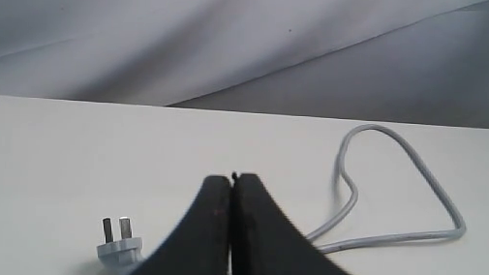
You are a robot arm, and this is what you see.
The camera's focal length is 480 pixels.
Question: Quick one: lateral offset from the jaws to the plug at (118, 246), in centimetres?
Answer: left 8.9cm

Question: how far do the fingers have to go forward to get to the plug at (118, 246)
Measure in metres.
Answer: around 0.217m

